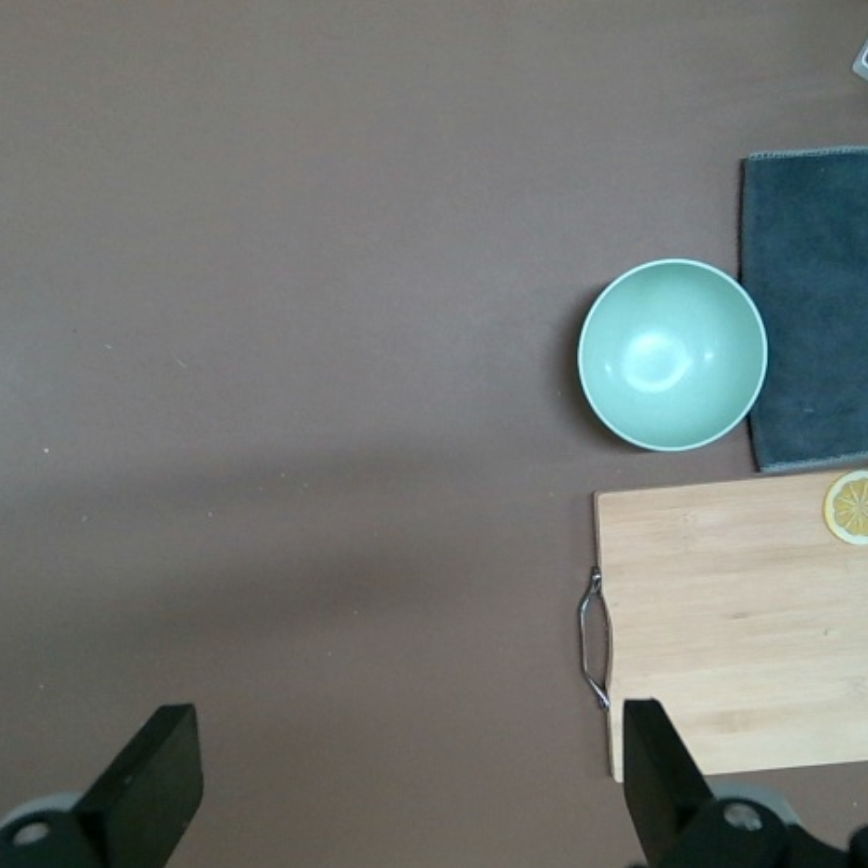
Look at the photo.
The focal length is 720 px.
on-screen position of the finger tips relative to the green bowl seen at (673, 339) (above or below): Below.
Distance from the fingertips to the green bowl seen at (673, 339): 17 inches.
